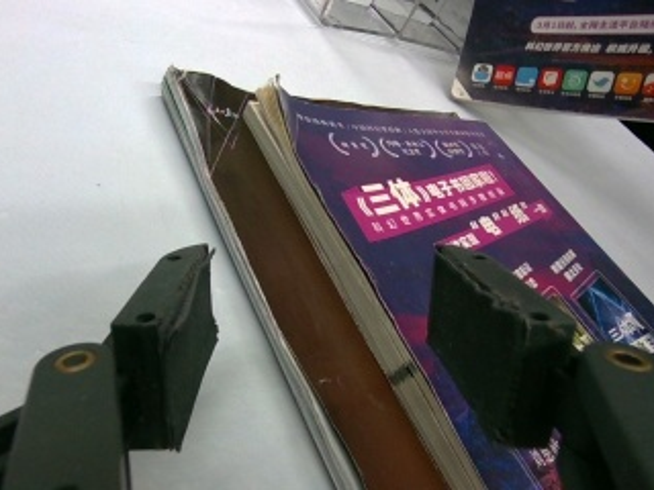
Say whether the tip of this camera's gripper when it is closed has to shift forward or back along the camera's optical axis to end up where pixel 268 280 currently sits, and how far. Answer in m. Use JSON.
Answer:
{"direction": "forward", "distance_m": 0.031}

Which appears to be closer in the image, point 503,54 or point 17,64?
point 17,64

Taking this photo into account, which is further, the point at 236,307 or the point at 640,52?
the point at 640,52

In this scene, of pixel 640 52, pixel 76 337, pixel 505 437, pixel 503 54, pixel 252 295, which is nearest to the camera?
pixel 505 437

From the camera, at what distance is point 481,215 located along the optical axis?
8.87 inches

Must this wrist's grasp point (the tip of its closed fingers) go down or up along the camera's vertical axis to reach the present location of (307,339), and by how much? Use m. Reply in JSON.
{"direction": "down", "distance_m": 0.022}

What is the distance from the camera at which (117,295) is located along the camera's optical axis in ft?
0.41

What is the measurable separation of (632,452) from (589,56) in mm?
330

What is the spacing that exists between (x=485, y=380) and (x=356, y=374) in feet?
0.20

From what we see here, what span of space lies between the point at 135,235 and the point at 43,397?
92 millimetres

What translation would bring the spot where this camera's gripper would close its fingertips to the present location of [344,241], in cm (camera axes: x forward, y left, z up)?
(4.6, -0.7, 0.9)

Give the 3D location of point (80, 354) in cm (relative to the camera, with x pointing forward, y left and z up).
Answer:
(6.4, 3.8, -1.7)

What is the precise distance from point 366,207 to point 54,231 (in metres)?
0.11

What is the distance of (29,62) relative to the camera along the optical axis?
16.5 centimetres

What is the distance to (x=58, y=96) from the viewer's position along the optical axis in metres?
0.16

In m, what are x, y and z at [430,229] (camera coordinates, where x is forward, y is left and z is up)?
(0.196, -0.044, 0.007)

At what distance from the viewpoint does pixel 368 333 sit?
151 millimetres

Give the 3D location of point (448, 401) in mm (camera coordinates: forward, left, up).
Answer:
(137, -36, -47)

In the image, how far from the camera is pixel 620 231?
335mm

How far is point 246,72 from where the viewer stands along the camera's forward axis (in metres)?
0.23

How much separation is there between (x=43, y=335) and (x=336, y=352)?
0.276 feet

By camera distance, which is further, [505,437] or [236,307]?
[236,307]

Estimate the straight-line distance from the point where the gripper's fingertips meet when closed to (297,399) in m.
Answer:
0.04

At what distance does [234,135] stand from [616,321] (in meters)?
0.20

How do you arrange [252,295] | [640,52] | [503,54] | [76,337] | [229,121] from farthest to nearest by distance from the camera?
[503,54] > [640,52] > [229,121] > [252,295] > [76,337]

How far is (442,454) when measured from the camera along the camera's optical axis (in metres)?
0.13

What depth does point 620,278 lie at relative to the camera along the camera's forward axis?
0.25 meters
